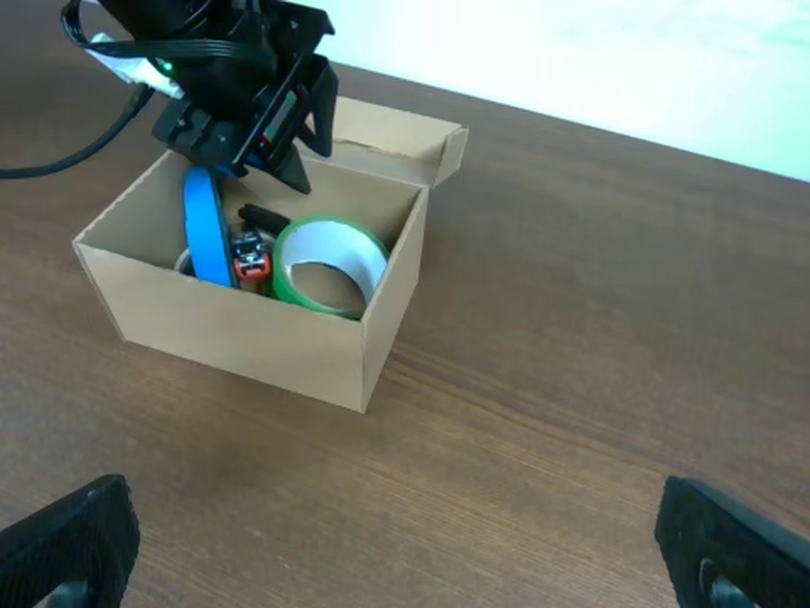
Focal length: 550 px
Query: Which is nearer the gripper, the tape roll at pixel column 323, row 238 or the box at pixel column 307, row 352?
Result: the box
